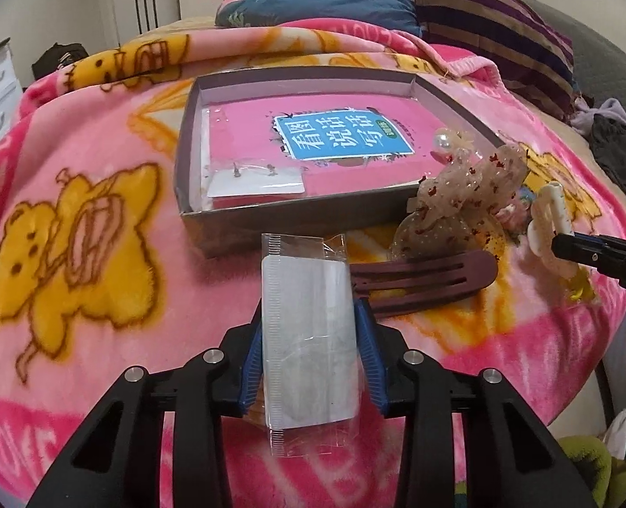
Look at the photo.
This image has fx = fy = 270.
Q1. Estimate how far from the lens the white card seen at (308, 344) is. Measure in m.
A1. 0.101 meters

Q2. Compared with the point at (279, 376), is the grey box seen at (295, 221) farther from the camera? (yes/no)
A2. yes

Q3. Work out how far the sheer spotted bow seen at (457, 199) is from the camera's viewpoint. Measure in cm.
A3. 11.6 centimeters

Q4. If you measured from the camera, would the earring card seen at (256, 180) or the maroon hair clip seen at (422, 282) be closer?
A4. the maroon hair clip

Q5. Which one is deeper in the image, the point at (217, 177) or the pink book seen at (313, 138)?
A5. the pink book seen at (313, 138)

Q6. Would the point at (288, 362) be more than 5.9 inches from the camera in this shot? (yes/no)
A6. no

